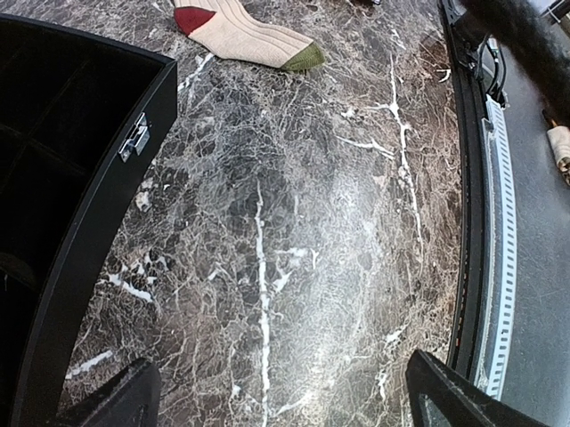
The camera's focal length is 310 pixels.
Which side of the fingers is the sock at (218, 24) on, and how far over, in centimeters? Roughly is fine. Format: JSON Positive means left.
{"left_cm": 7}
what's the forward distance to the sock at (218, 24) from the fingertips along the approach axis
Give it in centimeters. Roughly is fine. Format: JSON
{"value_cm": 28}
To center the gripper's aim on the sock at (218, 24), which vertical direction in the camera picture? Format: JSON
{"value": "up"}
